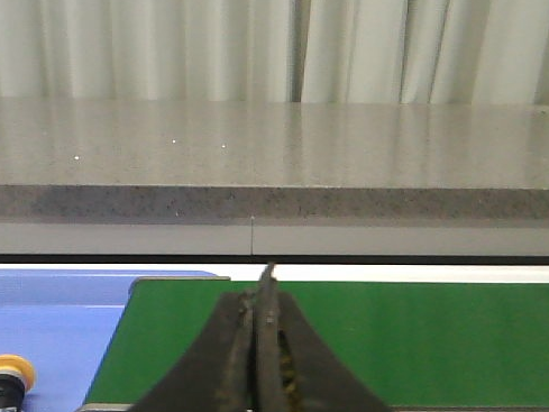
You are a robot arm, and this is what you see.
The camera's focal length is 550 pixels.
> Which of the point at (x=346, y=295) and the point at (x=166, y=70) is the camera farther from?
The more distant is the point at (x=166, y=70).
> What distance separates the point at (x=346, y=295) from the point at (x=133, y=227)?
roughly 29.0 centimeters
> the point at (x=305, y=17) further from lens than the point at (x=133, y=227)
yes
> How far back from the lens is the point at (x=276, y=5)?
Around 103.5 centimeters.
> How far does the camera sit from the point at (x=429, y=110)?
Its depth is about 111.3 centimeters.
